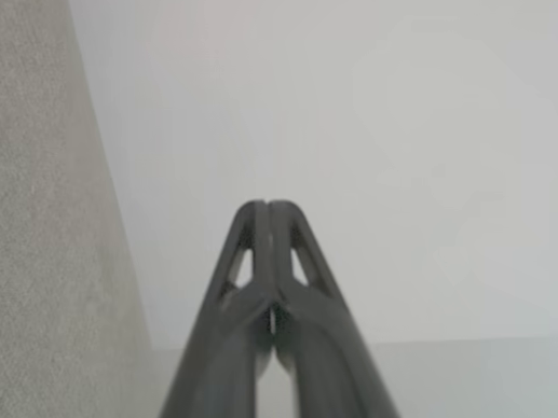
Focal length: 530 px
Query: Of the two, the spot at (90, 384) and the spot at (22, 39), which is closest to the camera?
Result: The spot at (22, 39).
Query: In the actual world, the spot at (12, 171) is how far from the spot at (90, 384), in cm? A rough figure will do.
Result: 18 cm.
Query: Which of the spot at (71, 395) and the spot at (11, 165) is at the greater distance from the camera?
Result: The spot at (71, 395).
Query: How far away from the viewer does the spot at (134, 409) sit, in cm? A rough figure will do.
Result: 51 cm.
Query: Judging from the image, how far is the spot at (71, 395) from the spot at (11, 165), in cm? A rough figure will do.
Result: 16 cm.
